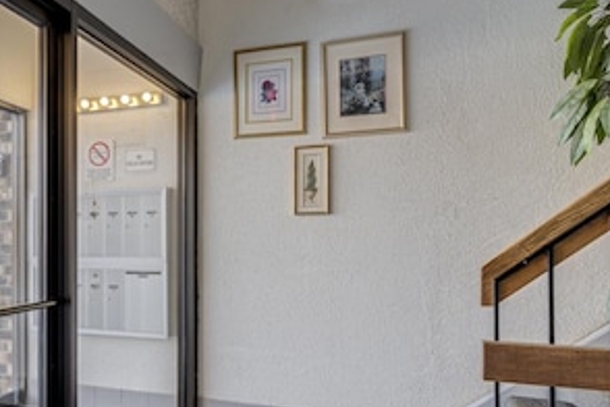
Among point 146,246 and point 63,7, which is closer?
point 63,7

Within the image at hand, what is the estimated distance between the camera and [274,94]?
11.2 feet

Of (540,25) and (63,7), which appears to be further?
(540,25)

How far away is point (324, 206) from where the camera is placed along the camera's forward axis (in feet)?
10.9

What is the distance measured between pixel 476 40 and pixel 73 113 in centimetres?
223

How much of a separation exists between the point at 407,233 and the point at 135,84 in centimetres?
180

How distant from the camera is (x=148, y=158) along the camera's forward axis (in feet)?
11.0

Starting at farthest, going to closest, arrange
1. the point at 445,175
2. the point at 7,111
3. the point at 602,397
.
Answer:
the point at 445,175 > the point at 602,397 > the point at 7,111

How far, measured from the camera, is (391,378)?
10.6ft

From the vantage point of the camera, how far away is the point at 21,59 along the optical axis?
204 centimetres

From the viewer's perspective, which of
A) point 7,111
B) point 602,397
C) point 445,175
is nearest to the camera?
point 7,111

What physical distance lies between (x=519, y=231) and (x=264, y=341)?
153 centimetres

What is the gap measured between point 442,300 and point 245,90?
5.53 ft

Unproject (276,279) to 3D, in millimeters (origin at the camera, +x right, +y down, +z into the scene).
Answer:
(-195, 470, 3359)

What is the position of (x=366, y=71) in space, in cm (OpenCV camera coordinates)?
(31, -74, 336)

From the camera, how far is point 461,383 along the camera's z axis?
3177 mm

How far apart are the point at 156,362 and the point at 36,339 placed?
1401 mm

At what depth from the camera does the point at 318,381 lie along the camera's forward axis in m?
3.27

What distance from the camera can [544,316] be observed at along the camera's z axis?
3.16 metres

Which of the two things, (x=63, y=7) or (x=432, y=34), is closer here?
(x=63, y=7)

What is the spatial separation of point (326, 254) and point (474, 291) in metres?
0.80

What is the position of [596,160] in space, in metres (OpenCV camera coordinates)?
(1.42, -0.20, 3.20)

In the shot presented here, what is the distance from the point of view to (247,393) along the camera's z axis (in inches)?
131
